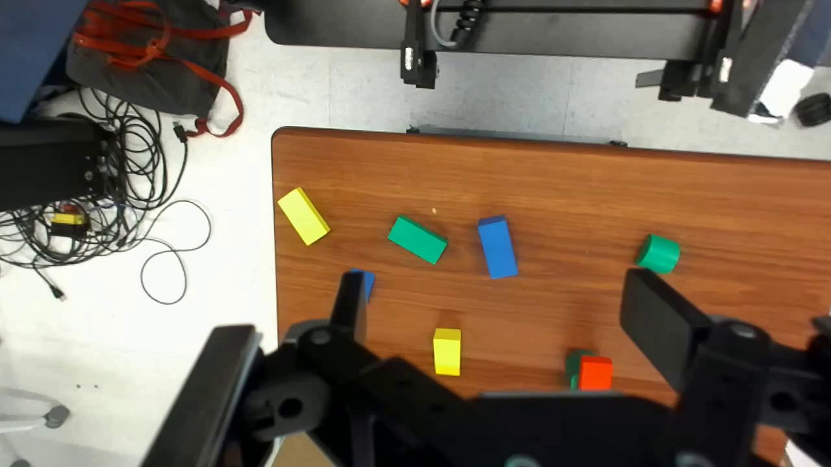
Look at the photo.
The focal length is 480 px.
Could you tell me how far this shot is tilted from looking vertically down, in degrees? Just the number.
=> 19
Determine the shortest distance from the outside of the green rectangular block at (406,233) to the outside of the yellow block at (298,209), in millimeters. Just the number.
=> 71
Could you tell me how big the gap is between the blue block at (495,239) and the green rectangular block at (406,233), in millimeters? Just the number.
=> 43
